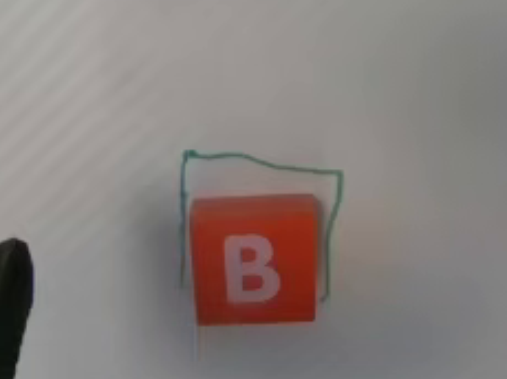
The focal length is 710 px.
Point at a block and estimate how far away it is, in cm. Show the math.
Pixel: (254, 234)
Endpoints: (193, 262), (318, 257)
Apparent size = √((318 − 193)² + (262 − 257)²) = 125 px
Actual size ≈ 3.0 cm
Distance from the camera = focal length × actual size ÷ apparent size = 710 × 3.0 ÷ 125 = 17.0 cm
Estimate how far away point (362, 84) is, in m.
0.17
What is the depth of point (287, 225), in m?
0.17
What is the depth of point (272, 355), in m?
0.20
